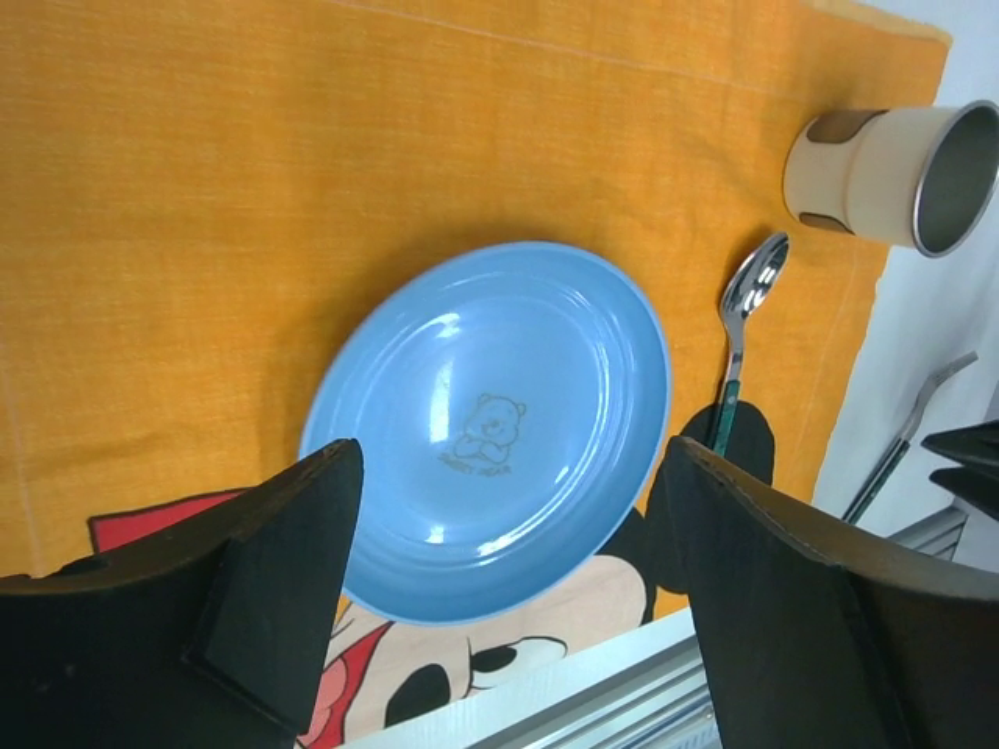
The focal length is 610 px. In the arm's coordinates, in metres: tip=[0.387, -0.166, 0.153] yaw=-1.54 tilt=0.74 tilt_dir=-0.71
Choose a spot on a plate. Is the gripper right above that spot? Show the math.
Plate: pixel (501, 394)
Where the gripper would land: (365, 341)
Gap right in the image ≈ 0.074 m
Gap up in the image ≈ -0.044 m
Image right, in the arm's axes = (cos(yaw), sin(yaw)) = (cos(-1.54), sin(-1.54)) = (0.031, -1.000)
Image up, in the arm's axes = (-sin(yaw), cos(yaw)) = (1.000, 0.031)
Move = gap right * image right + gap up * image up = 0.074 * (0.031, -1.000) + (-0.044) * (1.000, 0.031) = (-0.042, -0.075) m
Target = tip + move = (0.387, -0.166) + (-0.042, -0.075) = (0.345, -0.241) m
Distance to move = sqrt((-0.042)^2 + (-0.075)^2) = 0.086 m
Lined up (within 0.02 m)? 0.086 >= 0.02, so no
